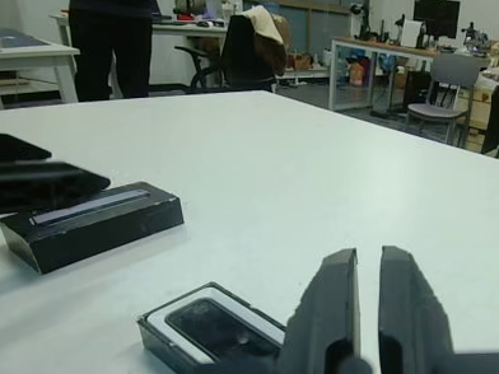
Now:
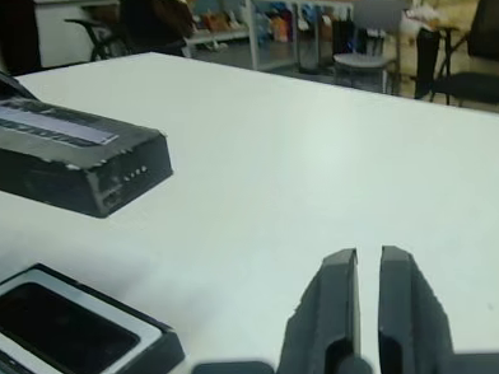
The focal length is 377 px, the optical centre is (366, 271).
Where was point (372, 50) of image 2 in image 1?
[442, 101]
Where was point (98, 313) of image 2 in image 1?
[271, 337]
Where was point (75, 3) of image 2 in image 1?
[184, 32]
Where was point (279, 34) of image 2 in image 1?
[355, 78]
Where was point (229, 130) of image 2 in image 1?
[342, 171]
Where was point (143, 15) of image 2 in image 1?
[245, 52]
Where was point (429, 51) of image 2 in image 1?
out of view
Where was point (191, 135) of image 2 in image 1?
[309, 172]
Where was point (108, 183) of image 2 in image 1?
moved
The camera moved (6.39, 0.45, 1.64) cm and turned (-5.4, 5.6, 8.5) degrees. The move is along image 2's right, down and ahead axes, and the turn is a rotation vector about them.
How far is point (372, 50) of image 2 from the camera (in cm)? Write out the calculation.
Same point in image 1: (442, 101)
Lens distortion: small
Without the rotation = (442, 101) rotated by (5.4, -5.6, -8.5) degrees = (378, 51)
Shift in x = 378 − 372 = 6 px, too small to triangulate
Estimated depth ≈ 312.1 cm
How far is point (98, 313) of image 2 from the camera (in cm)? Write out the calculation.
Same point in image 1: (271, 337)
Lens distortion: small
Without the rotation = (271, 337) rotated by (5.4, -5.6, -8.5) degrees = (241, 319)
Shift in x = 241 − 98 = 143 px
Pixels from centre = 241 − 366 = -125 px
Depth = (focal length × move right − pixels from centre × move ahead) / shift = (377 × 6.39 − (-125) × 1.64) / 143 = (2409.03 − (-205)) / 143 = 2614.03 / 143 = 18.3 cm
